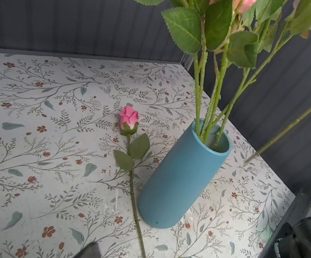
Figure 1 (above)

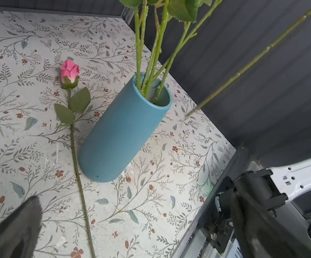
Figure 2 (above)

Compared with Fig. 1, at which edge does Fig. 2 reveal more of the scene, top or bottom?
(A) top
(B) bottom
B
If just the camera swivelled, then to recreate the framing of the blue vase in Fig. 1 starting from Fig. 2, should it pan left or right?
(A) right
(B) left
B
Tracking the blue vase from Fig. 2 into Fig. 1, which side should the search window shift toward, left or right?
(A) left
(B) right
B
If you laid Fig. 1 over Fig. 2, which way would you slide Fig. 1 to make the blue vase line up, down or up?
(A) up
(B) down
A
